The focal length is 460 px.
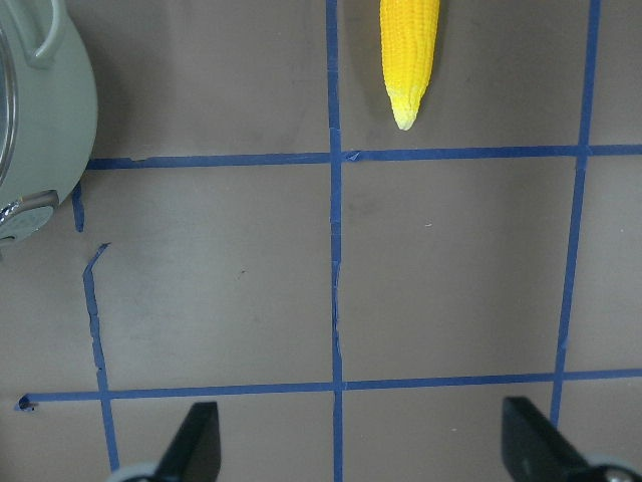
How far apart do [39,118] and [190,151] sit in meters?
0.133

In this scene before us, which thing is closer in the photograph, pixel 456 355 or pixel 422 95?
pixel 422 95

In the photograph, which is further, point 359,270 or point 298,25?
point 359,270

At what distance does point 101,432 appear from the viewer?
1.626 feet

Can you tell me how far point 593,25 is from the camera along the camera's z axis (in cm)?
41.5

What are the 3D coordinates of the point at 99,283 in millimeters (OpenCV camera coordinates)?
(-224, 45, 456)

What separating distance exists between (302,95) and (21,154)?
226 millimetres

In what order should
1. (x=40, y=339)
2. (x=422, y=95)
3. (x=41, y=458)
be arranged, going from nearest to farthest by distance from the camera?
(x=422, y=95) < (x=40, y=339) < (x=41, y=458)

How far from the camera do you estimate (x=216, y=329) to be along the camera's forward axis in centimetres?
47.2

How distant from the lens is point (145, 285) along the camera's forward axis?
0.458 meters

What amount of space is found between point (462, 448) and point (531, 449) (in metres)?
0.439

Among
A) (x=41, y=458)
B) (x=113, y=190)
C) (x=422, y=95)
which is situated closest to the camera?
(x=422, y=95)

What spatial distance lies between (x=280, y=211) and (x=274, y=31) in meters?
0.160

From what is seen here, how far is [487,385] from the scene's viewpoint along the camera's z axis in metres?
0.497

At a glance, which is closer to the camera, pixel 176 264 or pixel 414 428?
pixel 176 264

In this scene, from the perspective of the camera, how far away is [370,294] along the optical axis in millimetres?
469

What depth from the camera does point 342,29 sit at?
409 millimetres

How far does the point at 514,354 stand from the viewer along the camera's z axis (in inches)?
19.28

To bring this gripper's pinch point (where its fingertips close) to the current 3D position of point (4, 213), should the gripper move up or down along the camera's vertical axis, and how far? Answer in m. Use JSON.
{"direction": "up", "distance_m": 0.077}

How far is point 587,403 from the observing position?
50.7 centimetres

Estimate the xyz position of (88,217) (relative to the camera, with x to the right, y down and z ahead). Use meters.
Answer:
(-0.227, -0.020, 0.440)

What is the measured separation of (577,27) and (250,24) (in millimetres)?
292

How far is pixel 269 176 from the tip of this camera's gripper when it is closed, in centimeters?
30.9

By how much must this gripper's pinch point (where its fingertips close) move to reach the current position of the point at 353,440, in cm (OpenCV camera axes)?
(1.8, 16.2, 34.8)

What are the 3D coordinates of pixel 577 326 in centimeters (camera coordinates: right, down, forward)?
(26.2, 9.3, 48.5)

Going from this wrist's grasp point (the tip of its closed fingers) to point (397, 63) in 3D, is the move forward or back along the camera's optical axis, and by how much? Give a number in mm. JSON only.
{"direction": "forward", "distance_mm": 222}

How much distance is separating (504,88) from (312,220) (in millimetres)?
215
